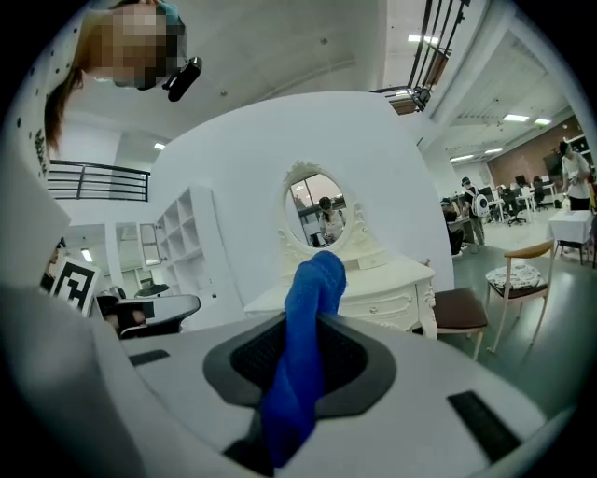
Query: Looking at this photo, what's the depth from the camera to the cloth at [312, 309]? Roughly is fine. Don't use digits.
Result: ten centimetres
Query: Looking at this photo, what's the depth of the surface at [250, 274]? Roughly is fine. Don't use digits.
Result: one hundred twenty-seven centimetres
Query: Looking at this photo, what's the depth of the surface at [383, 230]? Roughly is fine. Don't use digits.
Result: eighty-seven centimetres
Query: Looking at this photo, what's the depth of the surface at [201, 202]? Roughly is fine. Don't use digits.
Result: one hundred twenty-one centimetres
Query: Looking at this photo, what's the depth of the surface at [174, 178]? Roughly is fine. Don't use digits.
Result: one hundred sixty-one centimetres
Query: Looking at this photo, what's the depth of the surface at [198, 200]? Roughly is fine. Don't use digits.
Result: one hundred nineteen centimetres
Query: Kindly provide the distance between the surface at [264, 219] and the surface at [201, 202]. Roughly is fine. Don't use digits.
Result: seventy-two centimetres
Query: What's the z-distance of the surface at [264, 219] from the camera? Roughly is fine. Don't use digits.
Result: one hundred sixteen centimetres
